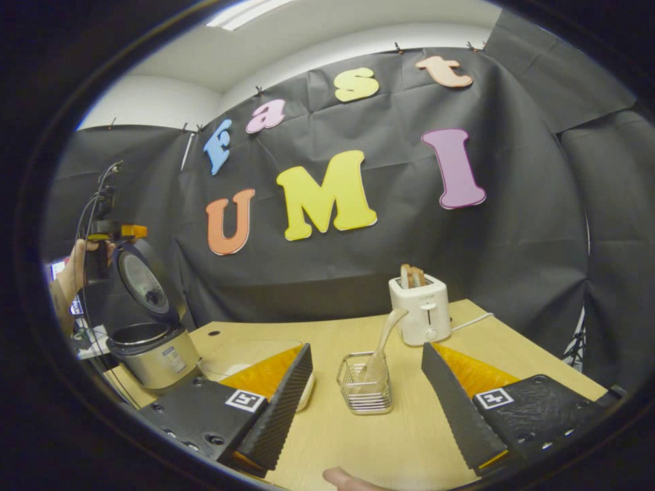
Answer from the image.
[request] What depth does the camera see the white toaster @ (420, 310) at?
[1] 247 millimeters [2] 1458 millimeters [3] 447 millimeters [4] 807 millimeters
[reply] 3
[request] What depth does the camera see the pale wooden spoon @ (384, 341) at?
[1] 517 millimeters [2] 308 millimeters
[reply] 2
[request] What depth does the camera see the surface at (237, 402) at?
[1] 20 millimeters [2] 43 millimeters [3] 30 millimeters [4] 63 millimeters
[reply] 4
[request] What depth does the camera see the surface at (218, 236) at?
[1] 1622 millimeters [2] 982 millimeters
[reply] 2
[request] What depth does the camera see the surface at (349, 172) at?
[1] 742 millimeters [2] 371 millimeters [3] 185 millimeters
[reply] 1
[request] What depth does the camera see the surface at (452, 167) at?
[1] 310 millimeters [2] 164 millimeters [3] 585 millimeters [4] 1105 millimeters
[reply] 3
